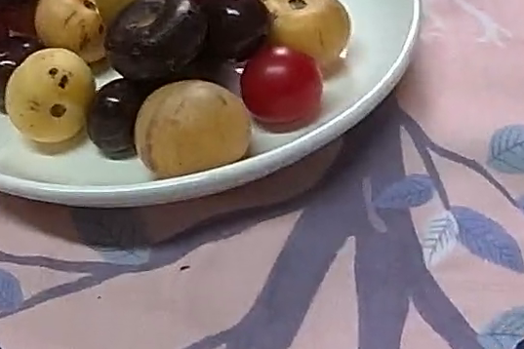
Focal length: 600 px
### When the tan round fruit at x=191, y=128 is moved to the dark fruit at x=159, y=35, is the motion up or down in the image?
up

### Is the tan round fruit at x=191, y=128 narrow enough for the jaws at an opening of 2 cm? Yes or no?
No

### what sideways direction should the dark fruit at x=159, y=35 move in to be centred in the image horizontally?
right

